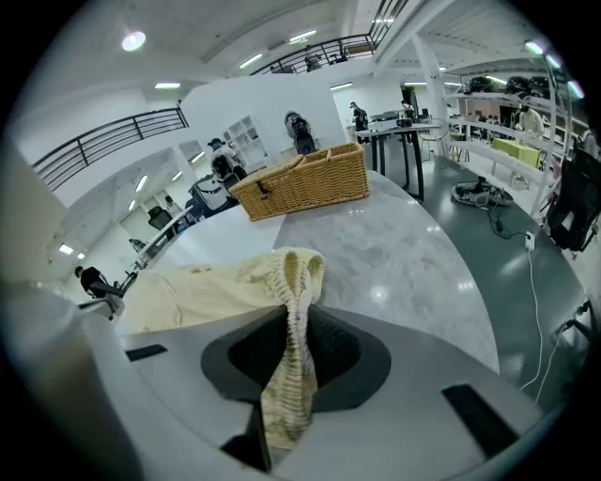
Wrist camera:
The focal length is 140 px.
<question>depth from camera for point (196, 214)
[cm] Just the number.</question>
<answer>272.6</answer>
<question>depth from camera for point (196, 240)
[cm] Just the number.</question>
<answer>47.2</answer>
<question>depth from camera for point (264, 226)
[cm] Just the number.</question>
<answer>32.5</answer>
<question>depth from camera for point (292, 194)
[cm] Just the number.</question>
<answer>29.6</answer>
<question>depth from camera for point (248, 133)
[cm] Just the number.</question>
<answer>299.3</answer>
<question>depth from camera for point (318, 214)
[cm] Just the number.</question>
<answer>27.7</answer>
